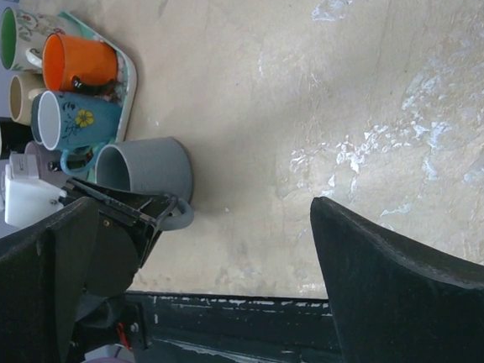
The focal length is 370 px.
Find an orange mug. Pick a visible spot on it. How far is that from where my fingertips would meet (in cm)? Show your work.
Where the fingertips would meet: pixel (203, 204), depth ≈ 15.0 cm
Orange mug: pixel (78, 62), depth ≈ 50.9 cm
Ahead = object depth - fingertip depth = 50.9 - 15.0 = 35.9 cm
Right of the fingertips ≈ -17.9 cm
Down from the fingertips ≈ -16.2 cm
Straight-line distance = √(ahead² + right² + down²) = √(35.9² + (-17.9)² + (-16.2)²) = 43.3 cm
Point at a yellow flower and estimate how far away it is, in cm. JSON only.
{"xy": [86, 117], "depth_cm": 50.3}
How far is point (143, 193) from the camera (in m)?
0.39
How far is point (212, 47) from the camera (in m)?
0.41
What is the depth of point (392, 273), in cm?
8.4
